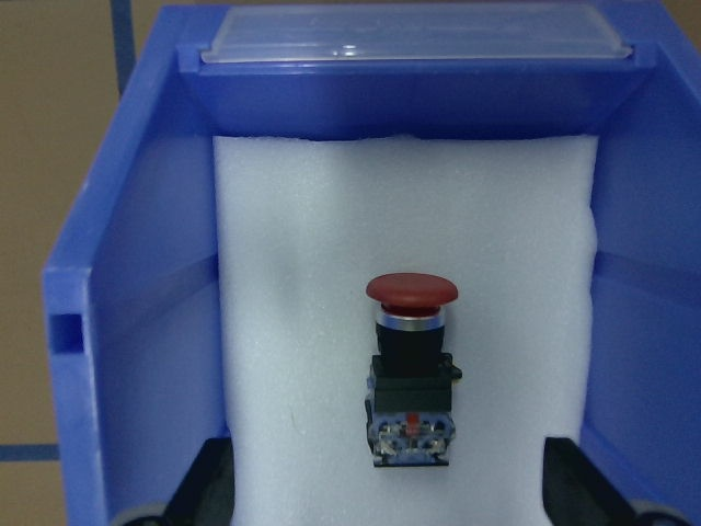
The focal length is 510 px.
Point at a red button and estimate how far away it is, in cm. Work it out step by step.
Pixel: (405, 293)
Edges: (367, 294), (457, 294)
Size in pixels = 457 − 367 = 90 px
Real size ≈ 3.7 cm
Depth = focal length × real size / size in pixels = 510 × 3.7 / 90 = 21.0 cm
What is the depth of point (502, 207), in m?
0.234
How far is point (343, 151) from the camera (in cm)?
23.1
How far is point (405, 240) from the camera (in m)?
0.236
